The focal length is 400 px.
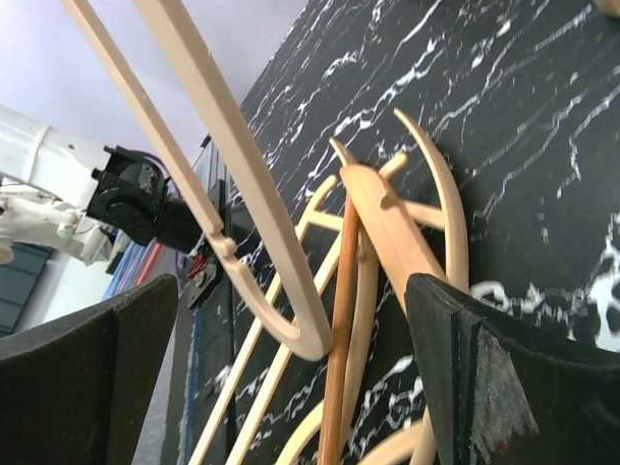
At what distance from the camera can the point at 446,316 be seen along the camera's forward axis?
0.356ft

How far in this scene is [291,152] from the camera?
41.7cm

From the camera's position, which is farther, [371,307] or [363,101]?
[363,101]

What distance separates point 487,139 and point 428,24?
5.55 inches

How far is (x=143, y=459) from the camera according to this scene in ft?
1.36

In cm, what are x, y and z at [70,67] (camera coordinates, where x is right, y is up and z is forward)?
(-39.2, 27.0, 65.3)

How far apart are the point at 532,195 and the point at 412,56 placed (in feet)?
0.57

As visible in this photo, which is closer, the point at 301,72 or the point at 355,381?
the point at 355,381

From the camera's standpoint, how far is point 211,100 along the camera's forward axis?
0.13 metres

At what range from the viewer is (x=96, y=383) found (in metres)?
0.09

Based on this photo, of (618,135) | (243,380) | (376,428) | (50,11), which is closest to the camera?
(618,135)

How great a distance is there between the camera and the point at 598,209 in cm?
15.0

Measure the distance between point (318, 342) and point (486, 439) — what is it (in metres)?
0.11

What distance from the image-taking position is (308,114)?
41.8 cm

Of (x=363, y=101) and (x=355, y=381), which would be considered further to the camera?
(x=363, y=101)

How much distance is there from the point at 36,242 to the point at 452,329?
1.64 m

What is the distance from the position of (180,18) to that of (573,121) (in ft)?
0.54

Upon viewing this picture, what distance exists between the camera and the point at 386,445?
16.9cm

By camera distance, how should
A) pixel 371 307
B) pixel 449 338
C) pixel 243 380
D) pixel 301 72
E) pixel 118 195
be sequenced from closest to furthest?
pixel 449 338, pixel 371 307, pixel 243 380, pixel 118 195, pixel 301 72

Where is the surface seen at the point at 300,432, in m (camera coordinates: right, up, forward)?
(-0.005, -0.109, 0.217)

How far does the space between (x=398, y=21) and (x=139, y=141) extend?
0.57 metres

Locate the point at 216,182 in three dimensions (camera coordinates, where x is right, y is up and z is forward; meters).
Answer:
(-0.138, 0.073, 0.590)

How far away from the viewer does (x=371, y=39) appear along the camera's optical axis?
14.55 inches
